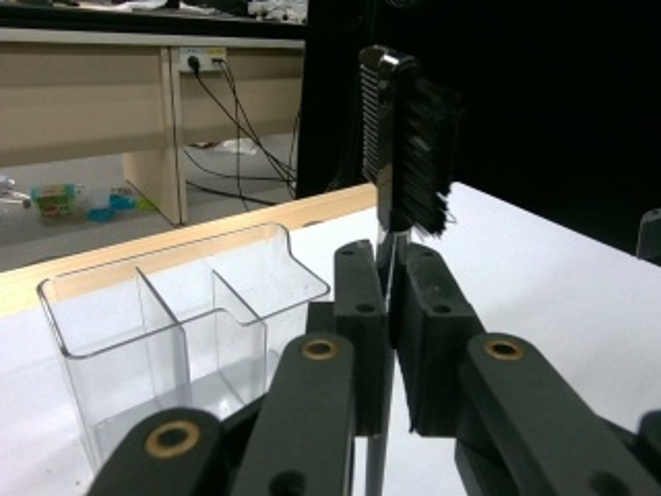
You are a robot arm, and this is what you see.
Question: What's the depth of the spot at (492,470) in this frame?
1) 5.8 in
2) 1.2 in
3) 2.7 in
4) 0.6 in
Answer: 3

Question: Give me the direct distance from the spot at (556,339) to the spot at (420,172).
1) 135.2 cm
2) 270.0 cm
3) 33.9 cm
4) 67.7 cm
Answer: 3

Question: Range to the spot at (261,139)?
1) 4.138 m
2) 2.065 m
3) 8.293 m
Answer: 2

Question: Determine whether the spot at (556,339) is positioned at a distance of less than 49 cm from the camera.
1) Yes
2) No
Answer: 1

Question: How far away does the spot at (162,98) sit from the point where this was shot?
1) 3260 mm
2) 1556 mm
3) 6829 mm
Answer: 2

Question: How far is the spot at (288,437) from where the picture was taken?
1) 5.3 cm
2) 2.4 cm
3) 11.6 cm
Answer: 1

